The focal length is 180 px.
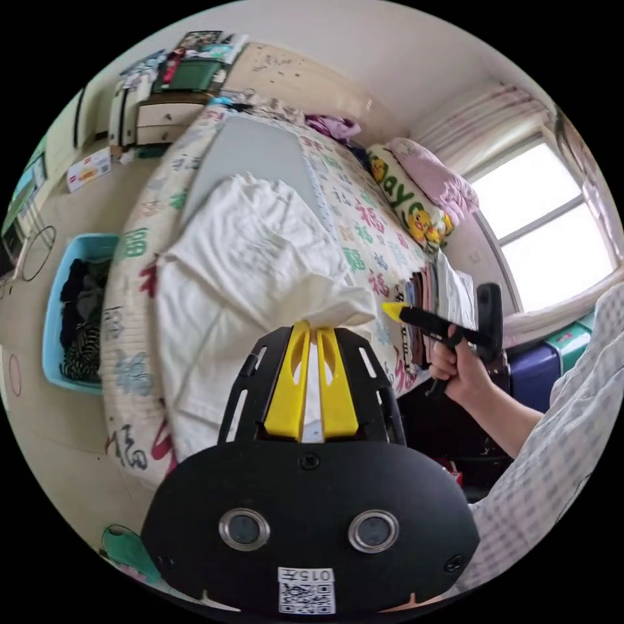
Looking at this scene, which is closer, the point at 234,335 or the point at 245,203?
the point at 234,335

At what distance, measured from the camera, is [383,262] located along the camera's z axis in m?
0.694

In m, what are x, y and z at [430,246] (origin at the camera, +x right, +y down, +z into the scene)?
(0.847, -0.535, 1.121)

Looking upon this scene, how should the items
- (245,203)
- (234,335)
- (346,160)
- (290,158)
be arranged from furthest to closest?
(346,160)
(290,158)
(245,203)
(234,335)

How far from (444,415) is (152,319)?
1.337m

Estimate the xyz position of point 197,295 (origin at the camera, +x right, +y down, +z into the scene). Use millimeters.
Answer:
(-210, -42, 283)

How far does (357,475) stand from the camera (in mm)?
41

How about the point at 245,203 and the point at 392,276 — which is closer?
the point at 245,203

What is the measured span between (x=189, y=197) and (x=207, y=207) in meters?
0.068

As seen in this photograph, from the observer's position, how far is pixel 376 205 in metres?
0.911

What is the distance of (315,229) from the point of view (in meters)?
0.502

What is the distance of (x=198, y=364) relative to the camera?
25.3cm

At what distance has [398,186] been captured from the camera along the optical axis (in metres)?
0.943

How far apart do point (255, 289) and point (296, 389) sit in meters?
0.309

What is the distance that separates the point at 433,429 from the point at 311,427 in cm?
100.2

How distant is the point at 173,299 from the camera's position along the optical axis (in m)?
0.257

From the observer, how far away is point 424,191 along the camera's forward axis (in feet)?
2.756

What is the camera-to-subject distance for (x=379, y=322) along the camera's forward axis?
0.555 m

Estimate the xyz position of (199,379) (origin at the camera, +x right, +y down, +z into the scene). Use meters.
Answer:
(-0.184, 0.096, 0.247)

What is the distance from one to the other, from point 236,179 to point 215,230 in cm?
19.2

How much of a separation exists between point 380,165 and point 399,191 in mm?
311

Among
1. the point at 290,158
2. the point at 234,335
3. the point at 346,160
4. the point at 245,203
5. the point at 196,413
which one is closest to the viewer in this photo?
the point at 196,413

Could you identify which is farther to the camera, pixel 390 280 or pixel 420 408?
pixel 420 408
